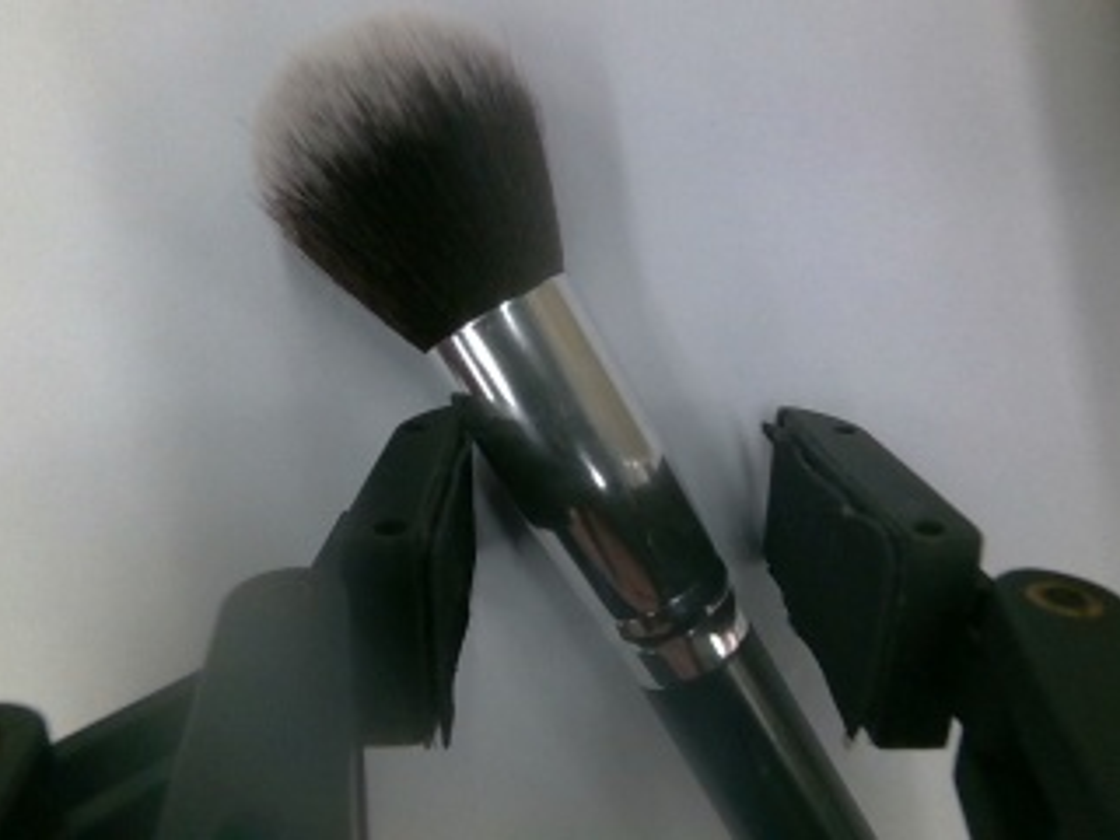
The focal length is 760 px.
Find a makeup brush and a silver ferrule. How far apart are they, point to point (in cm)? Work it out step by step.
Makeup brush: pixel (404, 176), depth ≈ 8.5 cm
Silver ferrule: pixel (568, 446), depth ≈ 9.1 cm
Difference in the image plane ≈ 3.6 cm
Depth difference = 9.1 - 8.5 = 0.6 cm
Distance = √(difference in the image plane² + depth difference²) = √(3.6² + 0.6²) = 3.6 cm
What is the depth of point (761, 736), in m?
0.098
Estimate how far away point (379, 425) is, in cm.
11.1
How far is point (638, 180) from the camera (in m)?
0.107
